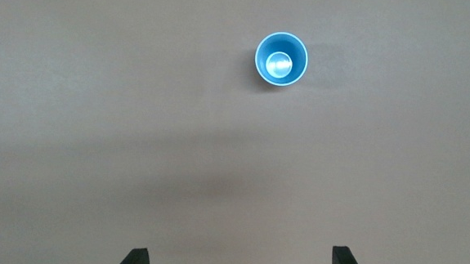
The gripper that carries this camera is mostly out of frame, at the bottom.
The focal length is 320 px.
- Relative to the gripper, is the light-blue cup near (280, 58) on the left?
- No
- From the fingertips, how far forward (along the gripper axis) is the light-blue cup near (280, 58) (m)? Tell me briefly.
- The light-blue cup near (280, 58): 0.413 m.
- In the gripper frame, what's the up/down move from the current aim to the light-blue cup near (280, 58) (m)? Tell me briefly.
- Approximately 0.153 m up.
